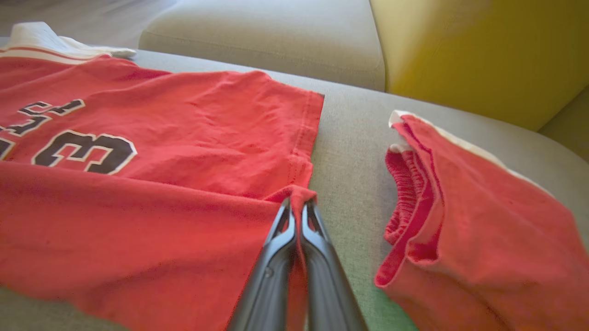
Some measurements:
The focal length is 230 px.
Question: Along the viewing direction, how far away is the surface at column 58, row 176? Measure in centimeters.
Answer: Depth: 13.2 cm.

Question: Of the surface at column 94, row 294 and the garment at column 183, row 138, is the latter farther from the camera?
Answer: Yep.

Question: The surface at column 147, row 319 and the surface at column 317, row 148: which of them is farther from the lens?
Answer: That would be the surface at column 317, row 148.

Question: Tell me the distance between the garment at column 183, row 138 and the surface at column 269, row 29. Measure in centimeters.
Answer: Estimated: 41.7 cm.

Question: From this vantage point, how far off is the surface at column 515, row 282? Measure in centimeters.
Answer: The camera is 9.8 cm from the surface at column 515, row 282.

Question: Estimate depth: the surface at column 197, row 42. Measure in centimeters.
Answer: The camera is 46.4 cm from the surface at column 197, row 42.

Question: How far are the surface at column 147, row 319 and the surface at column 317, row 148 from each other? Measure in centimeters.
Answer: About 16.9 cm, straight-line.

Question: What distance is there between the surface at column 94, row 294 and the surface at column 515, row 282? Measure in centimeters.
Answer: They're about 20.4 cm apart.

